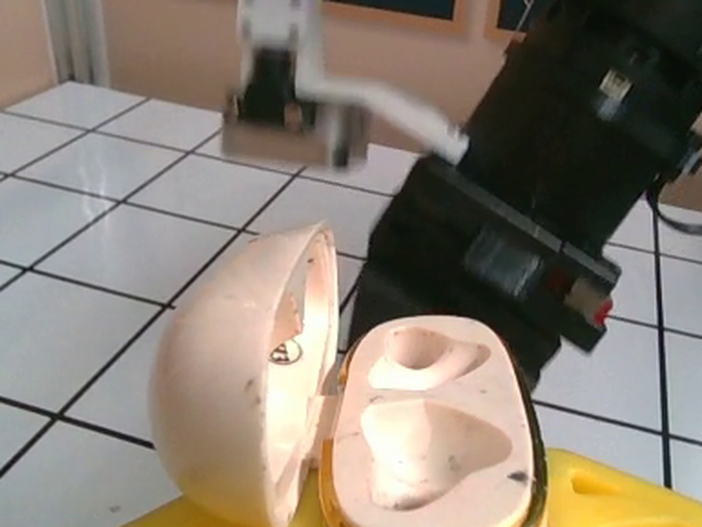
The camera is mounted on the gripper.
Of the two, pixel column 15, row 296 and pixel column 516, row 214, the one nearest the camera is pixel column 516, row 214.
Behind pixel column 398, row 356, at a greater camera distance, sits pixel column 292, row 190, by 49.7cm.
In camera coordinates, pixel column 631, row 148 has a depth of 18.8cm.
In camera coordinates, pixel column 66, row 256 has a depth of 49.6cm.
The distance from the camera to pixel column 555, row 165 comes out to 19.2cm.
The distance of pixel column 555, row 165 from pixel column 631, row 148 is about 2.1cm.
